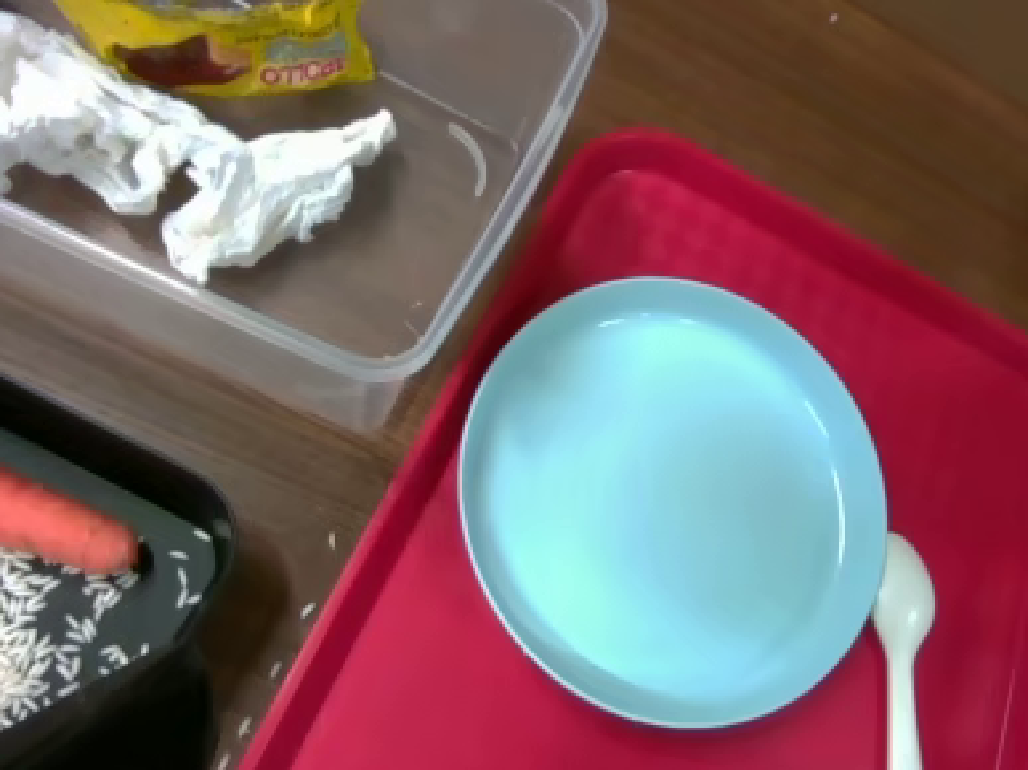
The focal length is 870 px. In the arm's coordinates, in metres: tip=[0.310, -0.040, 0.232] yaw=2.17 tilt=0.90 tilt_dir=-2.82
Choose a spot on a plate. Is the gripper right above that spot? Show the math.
Plate: at (676, 489)
Spot straight below the gripper: (414, 725)
Offset right in the image ≈ 0.099 m
Offset up in the image ≈ 0.096 m
Image right, in the arm's axes = (cos(yaw), sin(yaw)) = (cos(2.17), sin(2.17)) = (-0.564, 0.826)
Image up, in the arm's axes = (-sin(yaw), cos(yaw)) = (-0.826, -0.564)
Move = offset right * image right + offset up * image up = 0.099 * (-0.564, 0.826) + 0.096 * (-0.826, -0.564) = (-0.135, 0.028) m
Target = tip + move = (0.310, -0.040) + (-0.135, 0.028) = (0.175, -0.012) m
Distance to move = sqrt((-0.135)^2 + 0.028^2) = 0.138 m
Lined up (within 0.02 m)? 0.138 >= 0.02, so no
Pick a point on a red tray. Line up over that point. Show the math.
Red tray: at (428, 755)
Spot straight below the gripper: (414, 725)
Offset right in the image ≈ 0.007 m
Offset up in the image ≈ -0.010 m
Image right, in the arm's axes = (cos(yaw), sin(yaw)) = (cos(2.17), sin(2.17)) = (-0.564, 0.826)
Image up, in the arm's axes = (-sin(yaw), cos(yaw)) = (-0.826, -0.564)
Move = offset right * image right + offset up * image up = 0.007 * (-0.564, 0.826) + (-0.010) * (-0.826, -0.564) = (0.004, 0.011) m
Target = tip + move = (0.310, -0.040) + (0.004, 0.011) = (0.314, -0.029) m
Distance to move = sqrt(0.004^2 + 0.011^2) = 0.012 m
Lined up already (within 0.02 m)? 0.012 < 0.02, so yes
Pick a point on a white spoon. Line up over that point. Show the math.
White spoon: at (907, 606)
Spot straight below the gripper: (414, 725)
Offset right in the image ≈ 0.204 m
Offset up in the image ≈ 0.051 m
Image right, in the arm's axes = (cos(yaw), sin(yaw)) = (cos(2.17), sin(2.17)) = (-0.564, 0.826)
Image up, in the arm's axes = (-sin(yaw), cos(yaw)) = (-0.826, -0.564)
Move = offset right * image right + offset up * image up = 0.204 * (-0.564, 0.826) + 0.051 * (-0.826, -0.564) = (-0.157, 0.140) m
Target = tip + move = (0.310, -0.040) + (-0.157, 0.140) = (0.153, 0.100) m
Distance to move = sqrt((-0.157)^2 + 0.140^2) = 0.210 m
Lined up already (within 0.02 m)? 0.210 >= 0.02, so no
